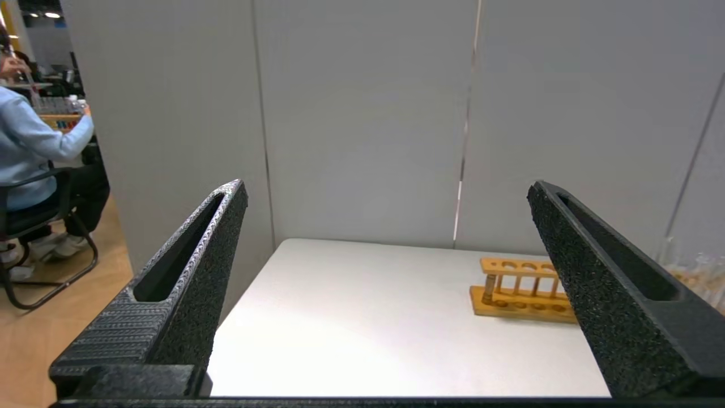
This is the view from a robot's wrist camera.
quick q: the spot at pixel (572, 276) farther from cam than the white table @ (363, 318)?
no

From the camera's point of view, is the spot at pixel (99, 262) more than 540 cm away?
no

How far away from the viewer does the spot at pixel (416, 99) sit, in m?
0.691 m

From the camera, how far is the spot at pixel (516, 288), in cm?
60.1 cm

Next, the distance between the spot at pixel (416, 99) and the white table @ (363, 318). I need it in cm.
40.7 cm

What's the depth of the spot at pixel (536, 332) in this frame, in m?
0.532 m

